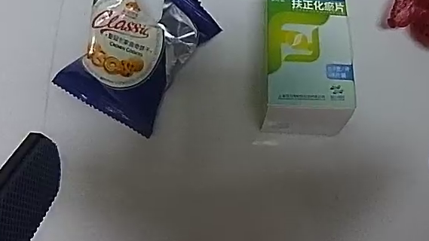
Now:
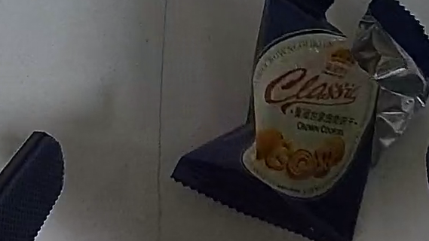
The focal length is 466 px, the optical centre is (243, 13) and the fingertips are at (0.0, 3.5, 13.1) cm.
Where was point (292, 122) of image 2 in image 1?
[106, 41]
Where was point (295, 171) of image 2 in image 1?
[108, 68]
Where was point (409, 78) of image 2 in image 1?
[195, 36]
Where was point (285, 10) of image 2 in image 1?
out of view
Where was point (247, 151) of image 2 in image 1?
[84, 57]
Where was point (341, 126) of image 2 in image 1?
[140, 50]
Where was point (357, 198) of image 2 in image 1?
[157, 103]
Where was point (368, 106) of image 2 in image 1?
[158, 42]
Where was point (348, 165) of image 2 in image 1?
[146, 76]
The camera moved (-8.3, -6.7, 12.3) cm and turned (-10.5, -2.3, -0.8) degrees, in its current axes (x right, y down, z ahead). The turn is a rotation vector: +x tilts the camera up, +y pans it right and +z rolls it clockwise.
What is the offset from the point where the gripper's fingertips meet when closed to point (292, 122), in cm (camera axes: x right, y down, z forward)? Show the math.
Match in image 1: (106, 41)
Lens distortion: small
With the camera's turn undone = (106, 41) rotated by (10.5, 2.3, 0.8) degrees = (126, -46)
Shift in y = -46 - 122 = -168 px
Pixels from centre = -46 - 13 = -59 px
Depth = (focal length * move down - pixels from centre * move ahead) / shift = (466 * (-6.7) - (-59) * 12.3) / (-168) = (-3122.2 - (-725.7)) / (-168) = -2396.5 / (-168) = 14.3 cm
Right of the camera = (x - centre x) * depth / focal length = (292 - 243) * 14.3 / 466 = 1.5 cm
Down from the camera = (y - centre y) * depth / focal length = (122 - 13) * 14.3 / 466 = 3.3 cm
Offset = (right, down, depth) - fingertips = (1.5, 3.3, 14.3) - (0.0, 3.5, 13.1) = (1.5, -0.2, 1.2) cm
Would the fingertips close on that exact spot? maybe
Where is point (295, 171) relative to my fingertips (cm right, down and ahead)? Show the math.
Match in image 1: (108, 68)
Lens distortion: small
With the camera's turn undone = (108, 68) rotated by (10.5, 2.3, 0.8) degrees = (128, -20)
Shift in y = -20 - 171 = -191 px
Pixels from centre = -20 - 13 = -33 px
Depth = (focal length * move down - pixels from centre * move ahead) / shift = (466 * (-6.7) - (-33) * 12.3) / (-191) = (-3122.2 - (-405.9)) / (-191) = -2716.3 / (-191) = 14.2 cm
Right of the camera: about 1.6 cm
Down from the camera: about 5.0 cm
Offset = (right, down, depth) - fingertips = (1.6, 5.0, 14.2) - (0.0, 3.5, 13.1) = (1.6, 1.5, 1.1) cm
Would the fingertips close on that exact spot? maybe
